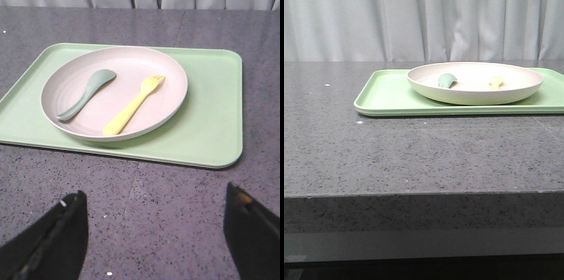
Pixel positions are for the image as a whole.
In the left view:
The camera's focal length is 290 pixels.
Q: How far sideways must you move the gripper to be aligned with the plate at (156,105)? Give it in millimetres.
A: Right 7 mm.
Q: Along the gripper's pointing direction, would the plate at (156,105) lie beyond a 800 mm advance? True or false?
A: False.
